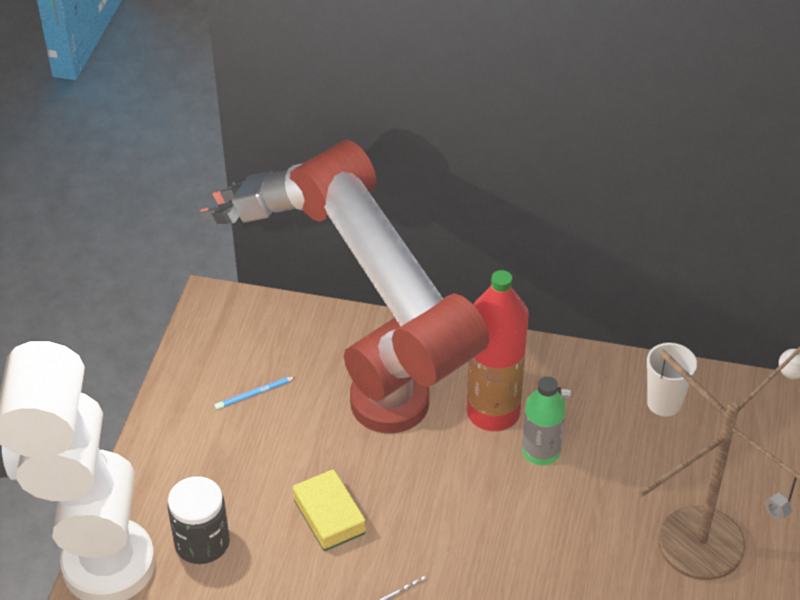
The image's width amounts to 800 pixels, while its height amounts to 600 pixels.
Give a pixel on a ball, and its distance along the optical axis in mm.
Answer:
[791,366], 2225 mm

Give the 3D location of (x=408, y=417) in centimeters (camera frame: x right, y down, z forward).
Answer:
(1.4, 18.8, 254.4)

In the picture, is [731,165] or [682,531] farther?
[731,165]

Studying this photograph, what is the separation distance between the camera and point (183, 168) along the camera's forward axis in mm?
3933

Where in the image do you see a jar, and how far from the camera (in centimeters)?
[198, 520], 231.1 centimeters

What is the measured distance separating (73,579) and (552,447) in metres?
0.76

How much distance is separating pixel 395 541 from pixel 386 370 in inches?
10.31

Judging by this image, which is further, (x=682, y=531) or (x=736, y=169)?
(x=736, y=169)

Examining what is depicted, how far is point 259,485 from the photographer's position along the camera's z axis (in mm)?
2493

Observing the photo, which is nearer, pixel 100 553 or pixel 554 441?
pixel 100 553

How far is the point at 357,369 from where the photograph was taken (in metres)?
2.51

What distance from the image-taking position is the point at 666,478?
2150 millimetres

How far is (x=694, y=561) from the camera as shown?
2377 mm

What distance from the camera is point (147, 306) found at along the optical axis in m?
3.61

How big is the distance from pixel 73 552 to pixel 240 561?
0.863 feet

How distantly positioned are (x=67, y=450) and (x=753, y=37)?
4.027 ft

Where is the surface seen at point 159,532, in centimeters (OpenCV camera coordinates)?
(-36.7, 35.5, 243.3)

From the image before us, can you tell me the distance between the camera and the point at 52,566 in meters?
3.13

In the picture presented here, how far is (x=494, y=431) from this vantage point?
256.5 cm
